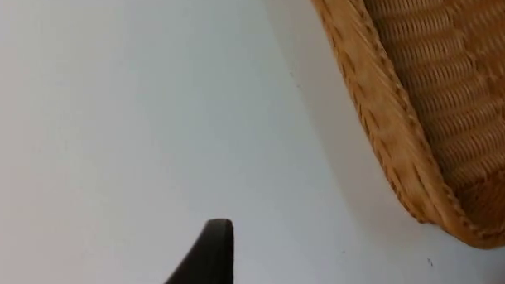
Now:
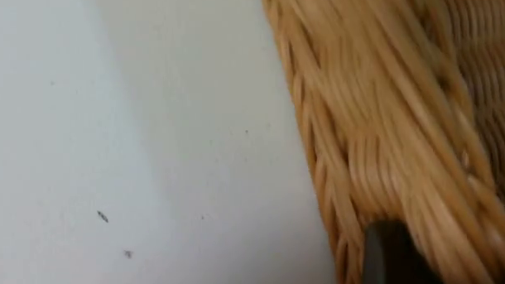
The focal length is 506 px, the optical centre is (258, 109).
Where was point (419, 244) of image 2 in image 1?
moved
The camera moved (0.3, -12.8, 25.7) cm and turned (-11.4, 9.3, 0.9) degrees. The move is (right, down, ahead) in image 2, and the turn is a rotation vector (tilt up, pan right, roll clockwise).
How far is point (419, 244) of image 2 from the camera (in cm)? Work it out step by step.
Match in image 1: it moved, so can't triangulate
Estimated depth ≈ 10.2 cm
